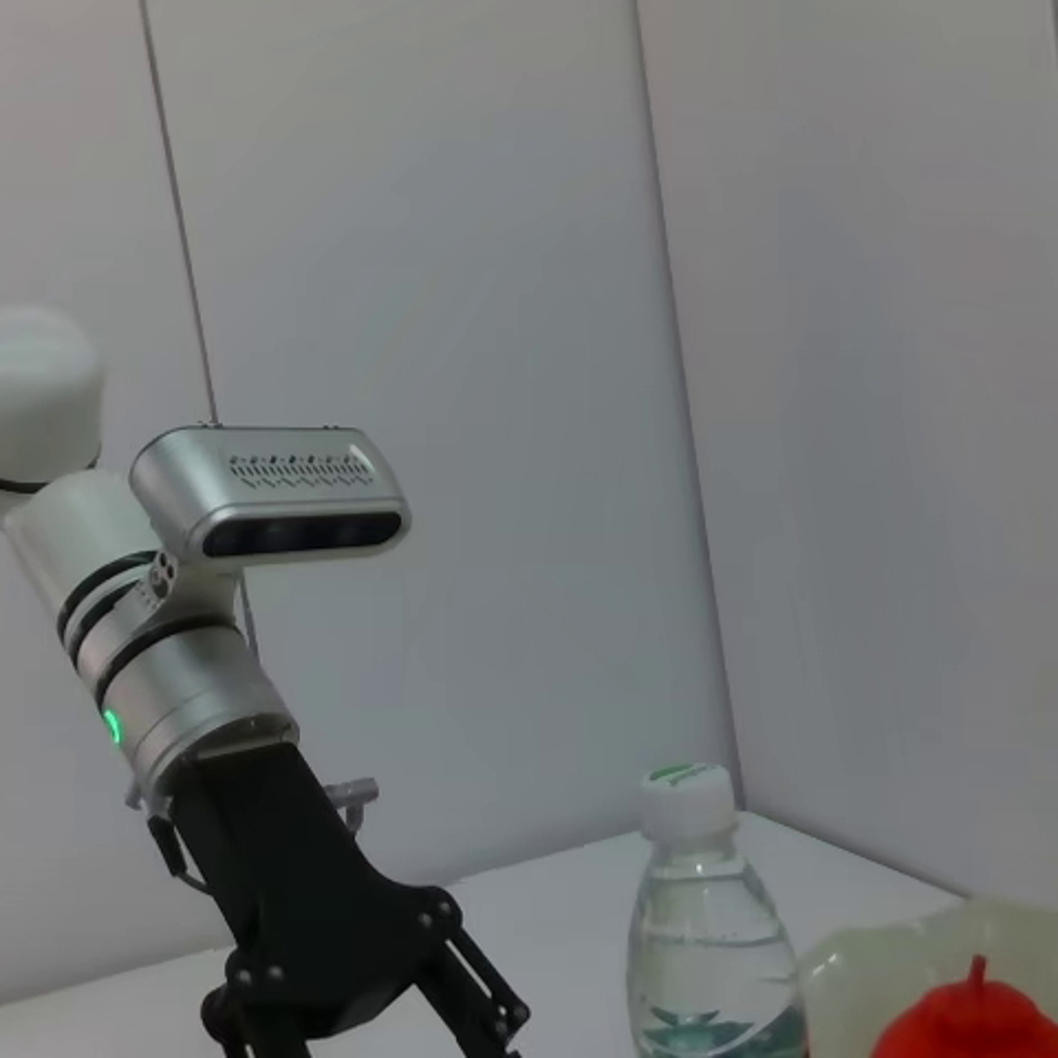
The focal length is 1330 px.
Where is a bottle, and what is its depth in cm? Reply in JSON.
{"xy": [699, 929], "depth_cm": 44.7}
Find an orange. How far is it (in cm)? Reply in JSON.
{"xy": [981, 1026], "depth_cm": 48.9}
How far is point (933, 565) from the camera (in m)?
0.751
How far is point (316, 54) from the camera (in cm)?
87.8
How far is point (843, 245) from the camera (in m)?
0.777
